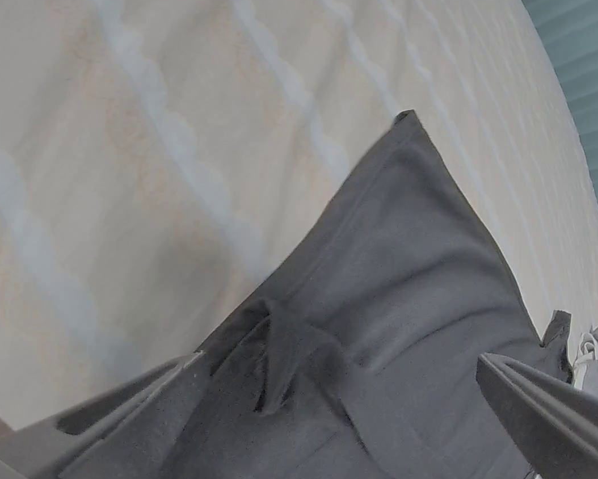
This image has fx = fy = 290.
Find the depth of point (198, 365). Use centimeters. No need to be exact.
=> Point (198, 365) sits about 9 cm away.
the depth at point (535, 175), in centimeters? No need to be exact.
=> The depth is 39 cm.
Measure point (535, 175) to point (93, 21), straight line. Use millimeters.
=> approx 565 mm
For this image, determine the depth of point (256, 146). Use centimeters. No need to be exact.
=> That's 15 cm.
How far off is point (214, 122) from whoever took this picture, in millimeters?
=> Around 140 mm.
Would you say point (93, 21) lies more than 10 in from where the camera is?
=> no
